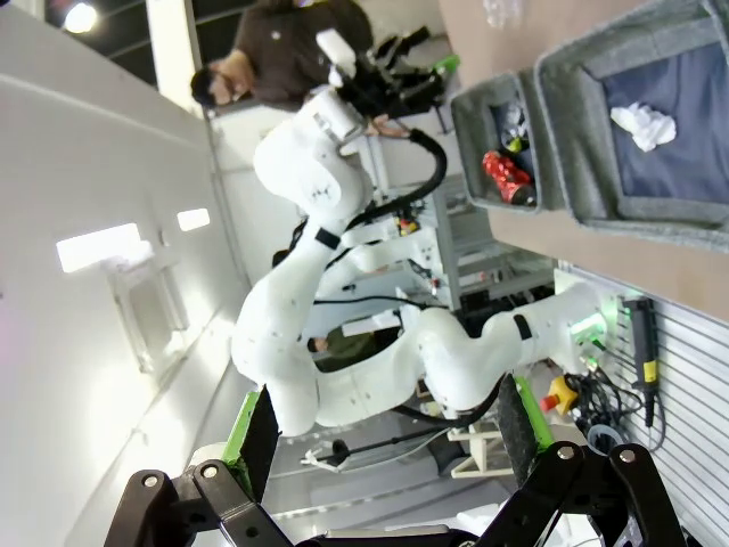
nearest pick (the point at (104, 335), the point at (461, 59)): the point at (461, 59)
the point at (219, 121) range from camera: 5.25 m
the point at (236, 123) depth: 5.28 m
